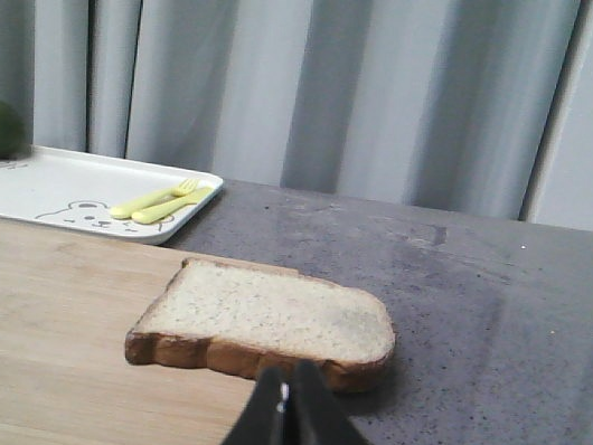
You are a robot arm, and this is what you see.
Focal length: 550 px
* **the bread left or right of hand:** left
* **the bread offset from fingertips along pointing direction:** 18 centimetres
